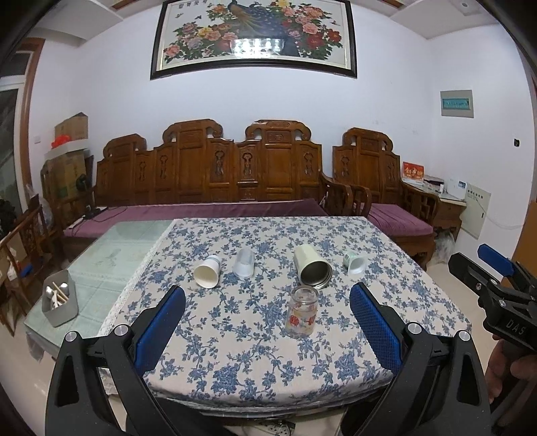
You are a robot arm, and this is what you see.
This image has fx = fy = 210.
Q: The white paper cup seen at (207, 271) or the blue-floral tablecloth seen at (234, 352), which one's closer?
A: The blue-floral tablecloth.
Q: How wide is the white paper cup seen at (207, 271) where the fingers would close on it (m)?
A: 0.089 metres.
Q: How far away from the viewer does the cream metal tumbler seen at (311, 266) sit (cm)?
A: 54.5 centimetres.
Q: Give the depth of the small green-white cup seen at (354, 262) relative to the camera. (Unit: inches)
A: 22.9 inches.
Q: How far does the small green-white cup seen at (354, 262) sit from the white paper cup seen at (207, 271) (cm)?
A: 42.6 centimetres.
